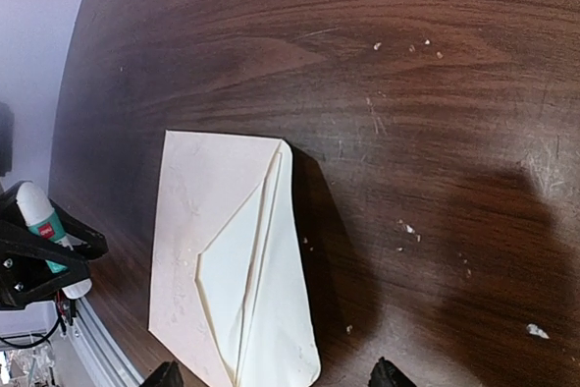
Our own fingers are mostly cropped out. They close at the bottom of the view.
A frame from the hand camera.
Q: Where do I need to move, side to side and up and down, to be pointing at the white glue stick? Reply in plain English.
A: Slide 15.0 cm left and 0.5 cm up.
Q: need to line the fingers up with the envelope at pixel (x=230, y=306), which way, left or right? Reply in plain English.
A: Left for the envelope.
Q: What distance along the pointing axis separates the jaws from the envelope? Reply in plain English.
A: Around 8.1 cm to go.
Q: Tell me the distance between the camera and the white glue stick. Reply in plain English.
A: The camera is 18.1 cm from the white glue stick.
